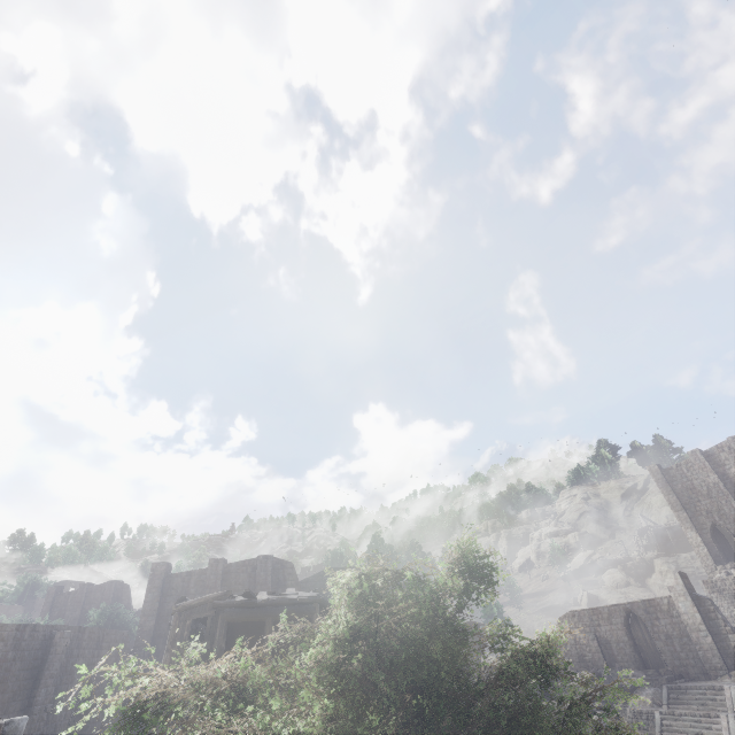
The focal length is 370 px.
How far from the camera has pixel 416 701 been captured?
518 centimetres

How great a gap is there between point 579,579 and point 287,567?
76.6 m

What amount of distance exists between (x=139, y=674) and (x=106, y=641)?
30.9 meters

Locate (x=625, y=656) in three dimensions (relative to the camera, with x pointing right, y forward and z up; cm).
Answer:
(2111, 3009, -2365)

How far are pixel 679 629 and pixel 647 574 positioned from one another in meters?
43.1

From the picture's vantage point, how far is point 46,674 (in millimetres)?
20281

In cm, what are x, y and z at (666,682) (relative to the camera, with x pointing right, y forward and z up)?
(2103, 2583, -2216)

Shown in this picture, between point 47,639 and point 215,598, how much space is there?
456 inches

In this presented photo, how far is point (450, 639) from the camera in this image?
5.00 metres

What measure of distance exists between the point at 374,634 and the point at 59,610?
227ft

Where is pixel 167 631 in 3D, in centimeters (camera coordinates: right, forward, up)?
(-1626, 2981, -2138)

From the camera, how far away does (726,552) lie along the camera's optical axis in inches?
1613

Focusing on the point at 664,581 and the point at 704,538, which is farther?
the point at 664,581

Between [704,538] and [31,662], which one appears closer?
[31,662]

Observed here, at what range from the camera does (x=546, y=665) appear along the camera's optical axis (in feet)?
19.2

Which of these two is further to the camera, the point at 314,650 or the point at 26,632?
the point at 26,632

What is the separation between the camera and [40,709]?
19.8 m

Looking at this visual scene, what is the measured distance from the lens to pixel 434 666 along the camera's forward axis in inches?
199

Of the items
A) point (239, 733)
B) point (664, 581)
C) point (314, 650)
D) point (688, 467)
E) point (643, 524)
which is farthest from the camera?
point (643, 524)

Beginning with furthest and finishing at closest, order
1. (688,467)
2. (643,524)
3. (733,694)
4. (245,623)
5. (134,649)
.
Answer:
(643,524) > (688,467) > (134,649) > (733,694) > (245,623)

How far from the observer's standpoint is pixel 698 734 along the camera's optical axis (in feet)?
69.3

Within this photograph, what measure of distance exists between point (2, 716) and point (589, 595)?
76.3 m

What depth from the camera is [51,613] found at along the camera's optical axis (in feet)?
166
